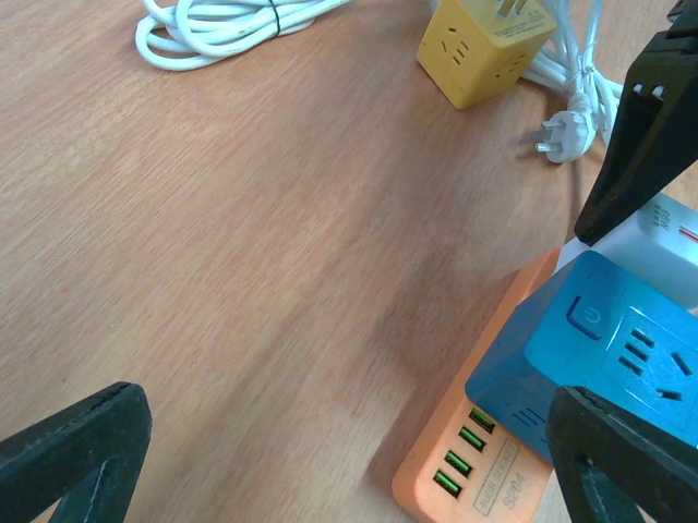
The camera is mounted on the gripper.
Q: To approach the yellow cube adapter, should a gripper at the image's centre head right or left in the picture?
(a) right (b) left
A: a
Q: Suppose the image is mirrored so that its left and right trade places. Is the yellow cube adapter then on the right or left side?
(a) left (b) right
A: a
